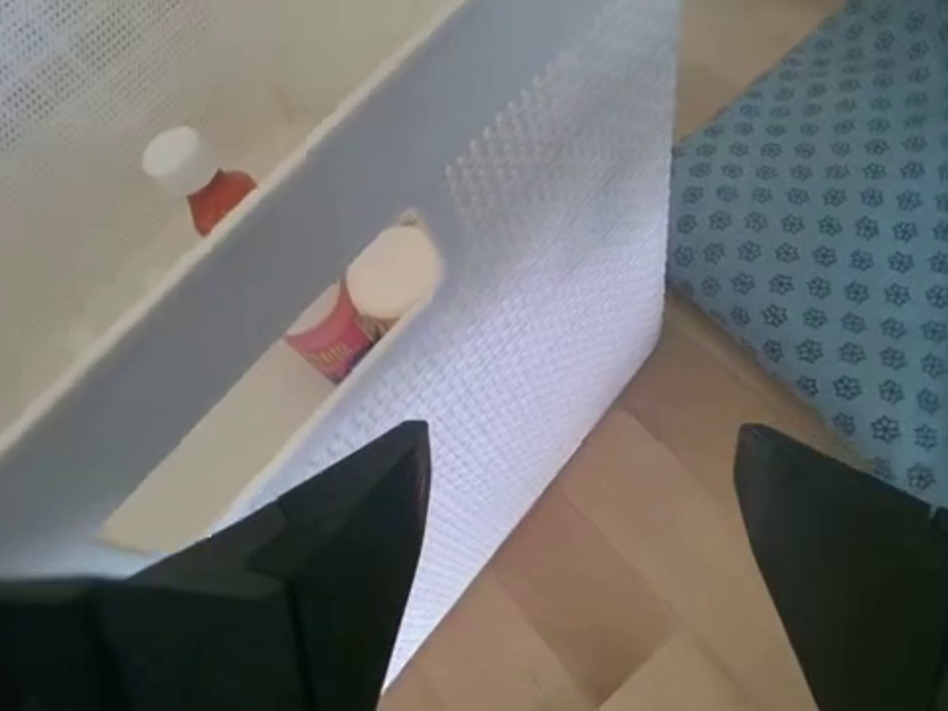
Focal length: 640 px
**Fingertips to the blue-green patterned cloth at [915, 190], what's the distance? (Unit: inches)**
9.6

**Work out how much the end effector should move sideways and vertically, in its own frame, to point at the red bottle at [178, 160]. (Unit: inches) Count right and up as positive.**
[-6.9, 1.4]

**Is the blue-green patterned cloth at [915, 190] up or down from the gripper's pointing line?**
up

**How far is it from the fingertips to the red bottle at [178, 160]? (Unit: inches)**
11.1

